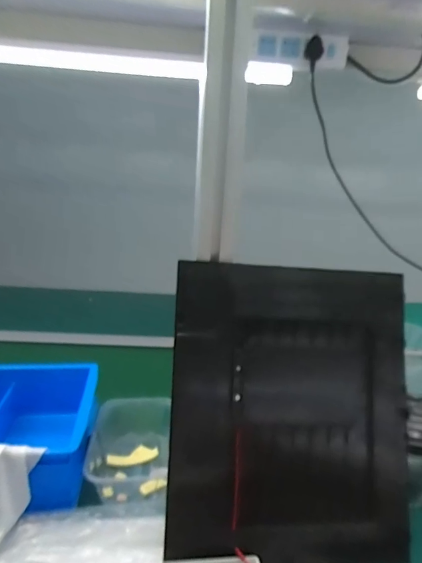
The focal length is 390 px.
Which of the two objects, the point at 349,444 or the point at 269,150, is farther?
the point at 269,150

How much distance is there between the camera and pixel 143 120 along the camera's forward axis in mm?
1017

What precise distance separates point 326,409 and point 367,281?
142 millimetres

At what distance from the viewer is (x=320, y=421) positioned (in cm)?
40.7

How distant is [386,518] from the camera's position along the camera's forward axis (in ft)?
1.30

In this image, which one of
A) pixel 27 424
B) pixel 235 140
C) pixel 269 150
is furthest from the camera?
pixel 269 150

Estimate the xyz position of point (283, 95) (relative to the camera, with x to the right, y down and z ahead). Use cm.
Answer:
(15.2, -39.0, 82.4)

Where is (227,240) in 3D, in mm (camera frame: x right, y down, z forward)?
(17, -43, 410)

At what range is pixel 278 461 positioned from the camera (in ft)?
1.30

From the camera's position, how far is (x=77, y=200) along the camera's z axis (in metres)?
0.93

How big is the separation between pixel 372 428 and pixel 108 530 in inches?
11.75

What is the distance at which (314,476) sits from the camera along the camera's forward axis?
400mm

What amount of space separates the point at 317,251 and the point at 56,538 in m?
0.77

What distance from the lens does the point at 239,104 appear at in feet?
1.23

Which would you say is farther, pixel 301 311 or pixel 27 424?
pixel 27 424

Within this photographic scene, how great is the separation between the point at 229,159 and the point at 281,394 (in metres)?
0.24

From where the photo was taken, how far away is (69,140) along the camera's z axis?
0.83 metres

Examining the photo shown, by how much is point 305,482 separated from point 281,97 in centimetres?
73.1

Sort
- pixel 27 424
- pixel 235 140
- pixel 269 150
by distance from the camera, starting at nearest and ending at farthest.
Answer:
pixel 235 140, pixel 27 424, pixel 269 150

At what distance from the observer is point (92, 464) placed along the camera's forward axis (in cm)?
51.3

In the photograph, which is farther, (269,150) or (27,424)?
(269,150)

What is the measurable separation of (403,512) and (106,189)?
885mm

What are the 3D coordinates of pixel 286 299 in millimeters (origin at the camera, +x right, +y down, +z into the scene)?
(79, 19, 410)
